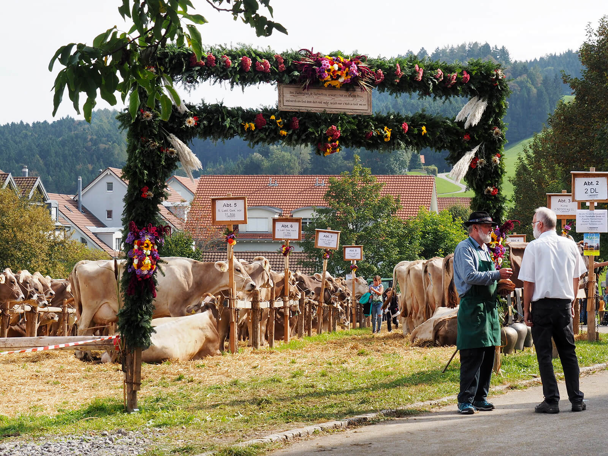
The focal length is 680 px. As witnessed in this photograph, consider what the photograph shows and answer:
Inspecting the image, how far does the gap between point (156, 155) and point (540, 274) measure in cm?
439

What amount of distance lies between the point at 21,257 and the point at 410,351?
1131 inches

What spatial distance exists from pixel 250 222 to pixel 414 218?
15477 mm

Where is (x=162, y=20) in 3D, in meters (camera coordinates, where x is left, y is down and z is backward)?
(0.83, -1.21, -3.96)

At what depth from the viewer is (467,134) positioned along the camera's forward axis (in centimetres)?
958

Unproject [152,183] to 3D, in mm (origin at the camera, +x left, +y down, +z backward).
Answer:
(1736, -512, -7754)

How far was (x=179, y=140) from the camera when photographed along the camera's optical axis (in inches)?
316

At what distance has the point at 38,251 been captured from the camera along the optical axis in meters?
36.2

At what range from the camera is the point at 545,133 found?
38.3 meters

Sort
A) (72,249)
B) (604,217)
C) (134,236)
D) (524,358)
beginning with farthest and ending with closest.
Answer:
(72,249)
(604,217)
(524,358)
(134,236)

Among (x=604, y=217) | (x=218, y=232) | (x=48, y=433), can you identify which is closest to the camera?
(x=48, y=433)

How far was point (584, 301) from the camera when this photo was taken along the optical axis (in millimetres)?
23359

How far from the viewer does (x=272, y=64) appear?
8523 millimetres

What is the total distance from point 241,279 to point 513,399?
26.5ft

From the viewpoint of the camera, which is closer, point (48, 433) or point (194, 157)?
point (48, 433)

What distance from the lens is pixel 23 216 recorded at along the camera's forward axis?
118 feet

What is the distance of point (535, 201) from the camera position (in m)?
42.2

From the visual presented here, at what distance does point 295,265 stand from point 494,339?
133ft

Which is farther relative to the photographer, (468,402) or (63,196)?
(63,196)

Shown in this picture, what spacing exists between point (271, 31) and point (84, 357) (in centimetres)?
960

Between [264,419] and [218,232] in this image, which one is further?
[218,232]

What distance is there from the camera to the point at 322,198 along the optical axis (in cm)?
5506

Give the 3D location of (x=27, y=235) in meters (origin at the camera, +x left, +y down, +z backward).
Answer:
(14.63, 0.41, -35.75)
